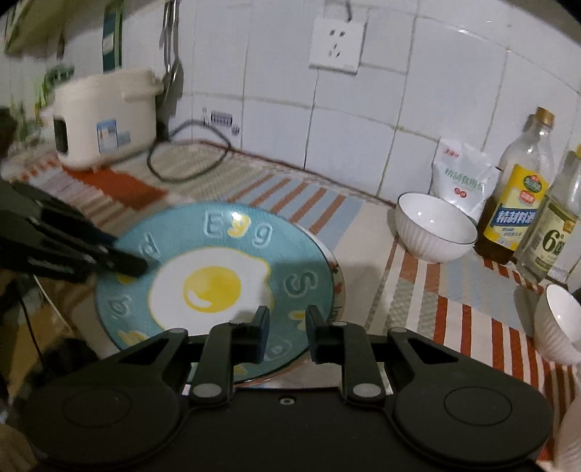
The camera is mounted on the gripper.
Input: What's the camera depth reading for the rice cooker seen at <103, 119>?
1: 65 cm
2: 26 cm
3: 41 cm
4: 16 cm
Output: 3
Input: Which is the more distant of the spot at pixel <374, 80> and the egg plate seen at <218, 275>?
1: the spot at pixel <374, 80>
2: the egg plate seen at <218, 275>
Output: 1
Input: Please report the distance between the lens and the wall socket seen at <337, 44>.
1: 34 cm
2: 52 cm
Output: 1
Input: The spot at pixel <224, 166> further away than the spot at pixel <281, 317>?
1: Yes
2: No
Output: 1
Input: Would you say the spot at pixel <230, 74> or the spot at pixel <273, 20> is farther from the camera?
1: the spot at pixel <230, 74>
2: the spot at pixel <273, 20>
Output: 1
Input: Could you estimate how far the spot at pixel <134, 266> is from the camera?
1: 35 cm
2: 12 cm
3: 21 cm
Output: 3
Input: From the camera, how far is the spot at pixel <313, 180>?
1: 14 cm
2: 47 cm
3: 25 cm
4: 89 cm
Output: 2
